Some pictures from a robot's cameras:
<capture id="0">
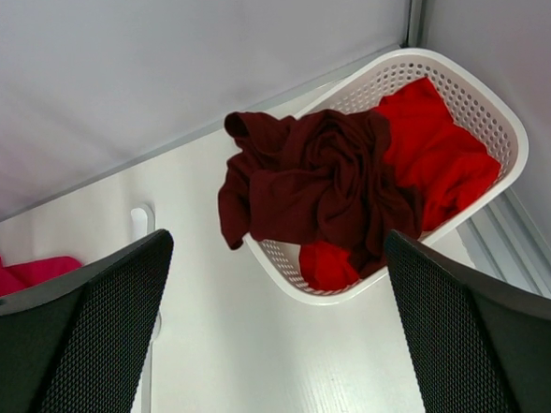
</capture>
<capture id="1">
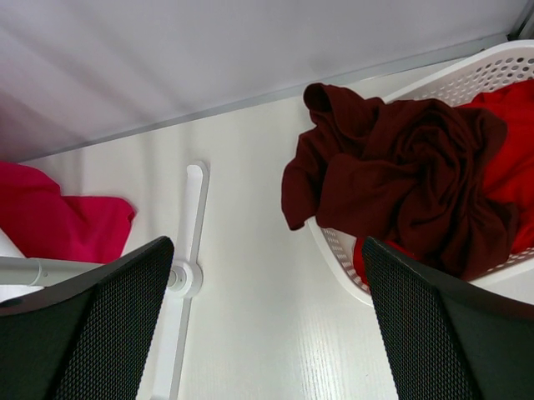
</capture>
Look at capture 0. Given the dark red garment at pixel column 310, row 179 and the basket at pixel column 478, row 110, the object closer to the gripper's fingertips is the dark red garment.
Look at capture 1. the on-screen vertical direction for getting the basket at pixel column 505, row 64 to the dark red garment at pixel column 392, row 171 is down
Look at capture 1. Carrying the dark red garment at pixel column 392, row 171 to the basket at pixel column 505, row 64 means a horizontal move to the right in the frame.
